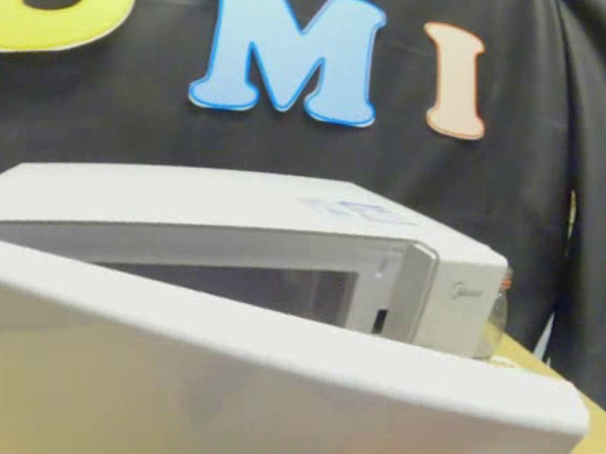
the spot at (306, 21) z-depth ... 0.768 meters
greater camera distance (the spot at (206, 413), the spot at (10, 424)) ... The spot at (10, 424)
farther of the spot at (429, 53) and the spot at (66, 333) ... The spot at (429, 53)
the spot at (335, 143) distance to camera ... 0.848 meters
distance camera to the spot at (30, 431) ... 0.170 meters
